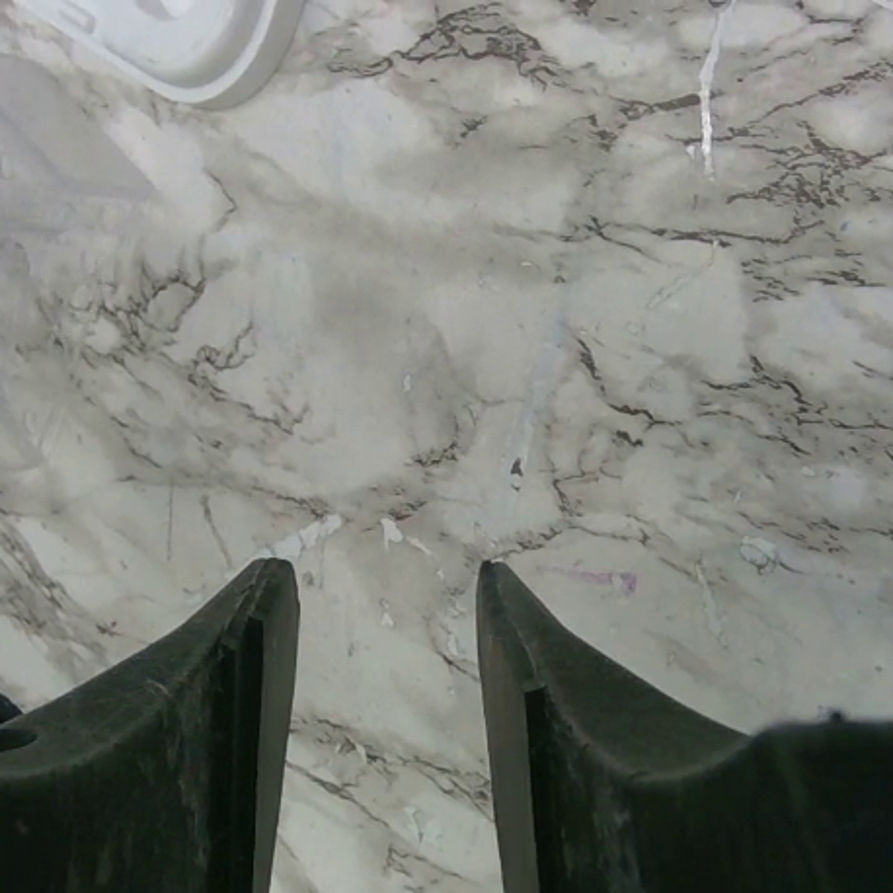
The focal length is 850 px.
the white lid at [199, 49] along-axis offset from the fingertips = 154 mm
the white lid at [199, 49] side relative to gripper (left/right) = left
